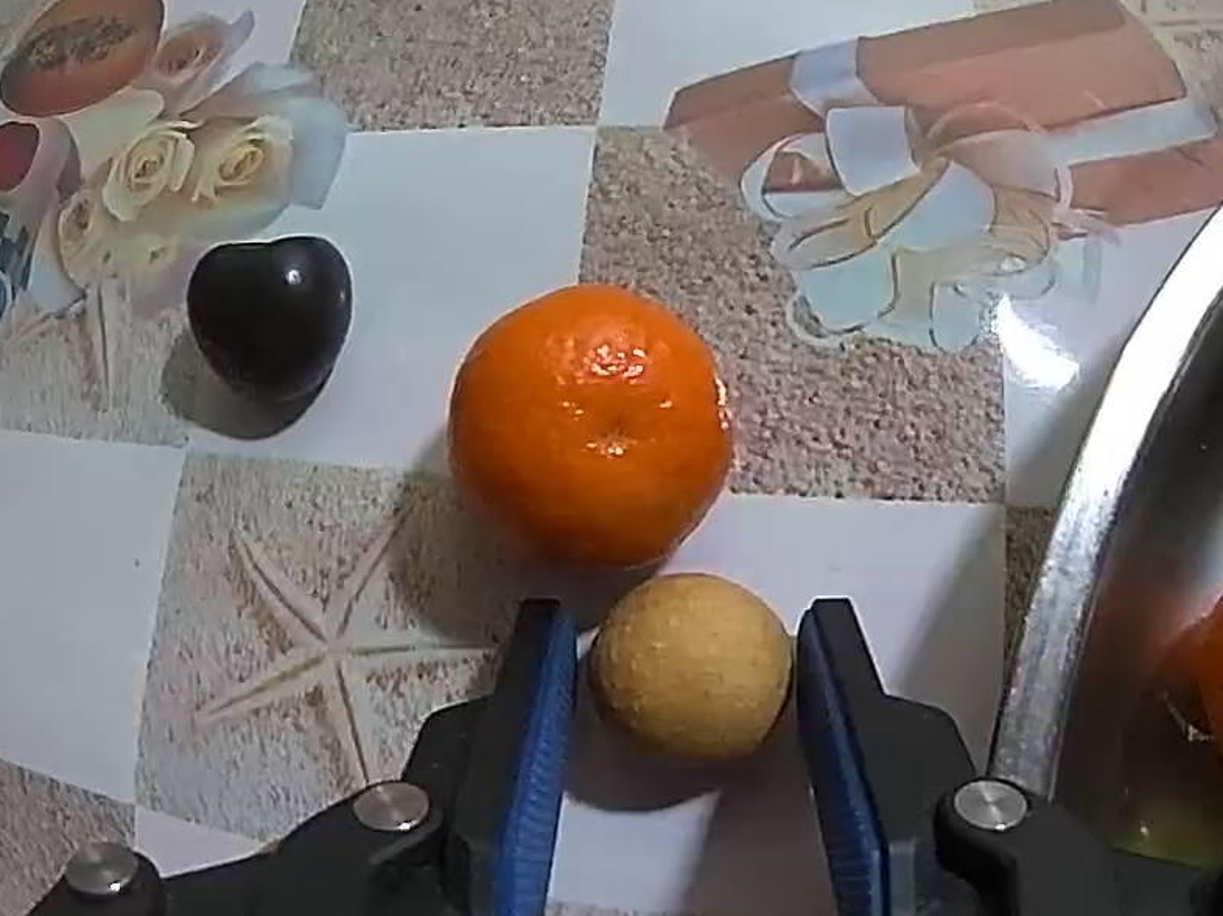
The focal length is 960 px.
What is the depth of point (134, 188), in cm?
16.8
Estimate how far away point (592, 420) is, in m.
0.112
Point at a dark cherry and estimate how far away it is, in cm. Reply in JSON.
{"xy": [269, 314], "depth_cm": 13.4}
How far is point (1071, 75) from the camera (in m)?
0.156
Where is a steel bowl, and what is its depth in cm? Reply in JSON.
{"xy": [1149, 374], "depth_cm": 10.6}
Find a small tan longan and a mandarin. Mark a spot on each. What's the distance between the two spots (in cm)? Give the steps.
Small tan longan: pixel (690, 669), depth ≈ 10.8 cm
Mandarin: pixel (592, 423), depth ≈ 11.2 cm
Offset in the image plane ≈ 3.1 cm
Depth offset = 11.2 − 10.8 = 0.4 cm
Total distance = √(offset in the image plane² + depth offset²) = √(3.1² + 0.4²) = 3.1 cm
